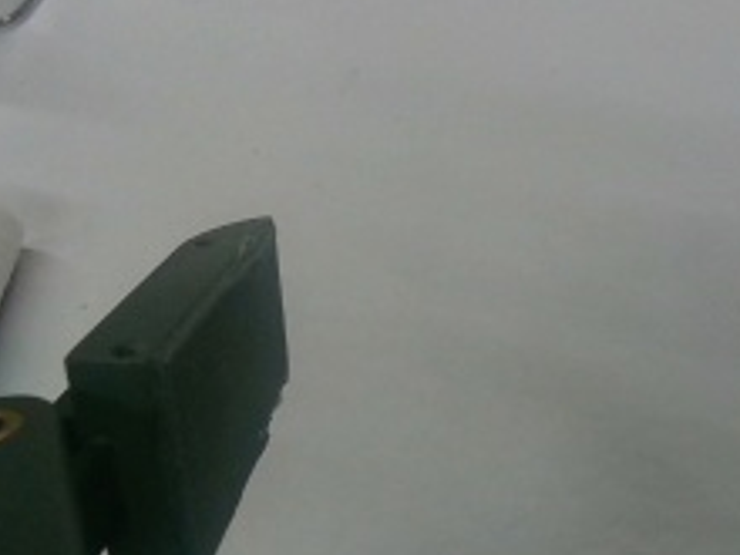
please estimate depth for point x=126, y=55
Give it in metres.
Its depth is about 0.206 m.
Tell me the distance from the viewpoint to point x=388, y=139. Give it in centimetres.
I'd say 17.4 cm.
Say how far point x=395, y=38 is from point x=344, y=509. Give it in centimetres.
It comes to 11.8 cm.
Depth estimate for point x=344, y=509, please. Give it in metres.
The depth is 0.134 m.
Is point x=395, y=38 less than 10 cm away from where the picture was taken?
no
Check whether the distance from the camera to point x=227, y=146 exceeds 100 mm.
yes
